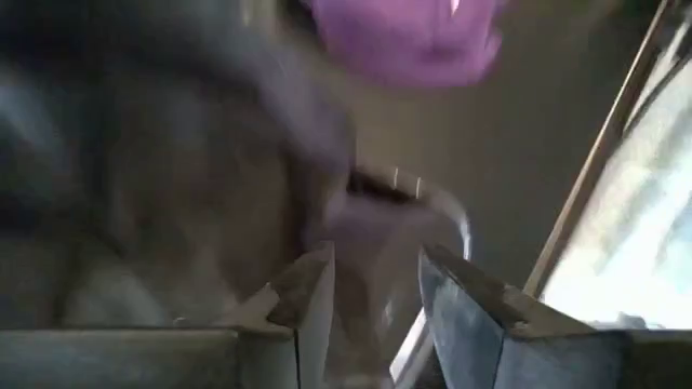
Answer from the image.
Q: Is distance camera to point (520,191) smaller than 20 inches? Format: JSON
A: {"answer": true}
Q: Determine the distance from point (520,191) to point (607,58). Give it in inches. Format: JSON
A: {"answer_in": 6}
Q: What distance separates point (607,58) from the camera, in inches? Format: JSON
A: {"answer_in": 12}
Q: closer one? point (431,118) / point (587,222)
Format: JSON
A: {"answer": "point (431,118)"}
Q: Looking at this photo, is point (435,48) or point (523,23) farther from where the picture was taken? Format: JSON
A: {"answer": "point (523,23)"}
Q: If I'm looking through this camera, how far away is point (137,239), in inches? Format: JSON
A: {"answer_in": 8}
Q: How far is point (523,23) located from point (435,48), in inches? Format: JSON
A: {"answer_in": 4}
